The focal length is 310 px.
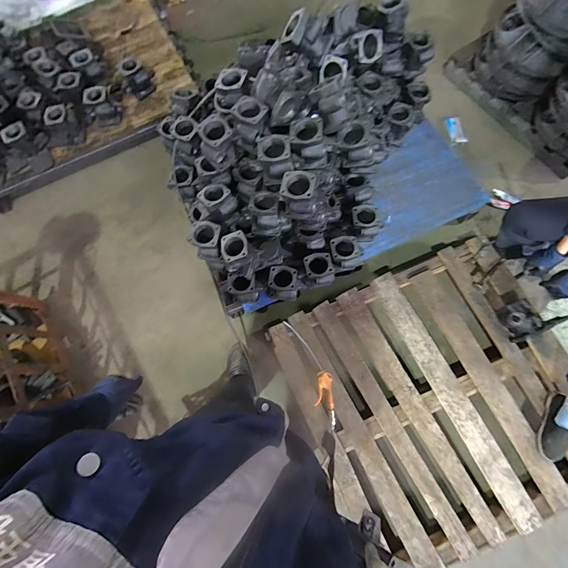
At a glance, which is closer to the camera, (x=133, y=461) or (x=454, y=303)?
(x=133, y=461)

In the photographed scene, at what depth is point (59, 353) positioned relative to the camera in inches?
44.92

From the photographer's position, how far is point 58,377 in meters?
1.132

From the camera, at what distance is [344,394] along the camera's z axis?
3.935 ft

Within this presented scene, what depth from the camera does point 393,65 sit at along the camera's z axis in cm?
123.9

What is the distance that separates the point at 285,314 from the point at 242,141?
72.8 centimetres

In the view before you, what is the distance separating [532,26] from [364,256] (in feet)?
3.888

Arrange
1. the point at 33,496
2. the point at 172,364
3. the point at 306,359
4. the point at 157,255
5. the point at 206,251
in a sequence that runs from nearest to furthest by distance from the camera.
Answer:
the point at 33,496 → the point at 206,251 → the point at 306,359 → the point at 172,364 → the point at 157,255

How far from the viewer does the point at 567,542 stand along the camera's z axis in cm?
110.9

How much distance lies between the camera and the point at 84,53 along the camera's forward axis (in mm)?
1493

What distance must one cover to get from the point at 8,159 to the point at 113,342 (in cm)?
103.9

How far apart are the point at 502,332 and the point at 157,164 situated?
1.780m

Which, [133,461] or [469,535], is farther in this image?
[469,535]

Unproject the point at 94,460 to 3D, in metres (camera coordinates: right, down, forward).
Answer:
(-0.132, 0.122, 0.215)

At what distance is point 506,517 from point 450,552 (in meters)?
0.233

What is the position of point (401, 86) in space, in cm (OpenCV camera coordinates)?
(53.9, -90.2, 141.3)

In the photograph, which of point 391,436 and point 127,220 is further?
point 127,220

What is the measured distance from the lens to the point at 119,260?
1527 mm

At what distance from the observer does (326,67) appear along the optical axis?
1082 mm

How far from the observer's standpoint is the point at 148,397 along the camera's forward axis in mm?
1303

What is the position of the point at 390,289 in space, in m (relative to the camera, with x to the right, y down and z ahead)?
(0.441, 0.022, 1.285)

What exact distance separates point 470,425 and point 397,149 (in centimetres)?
119.1

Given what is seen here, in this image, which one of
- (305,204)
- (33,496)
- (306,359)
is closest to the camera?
(33,496)
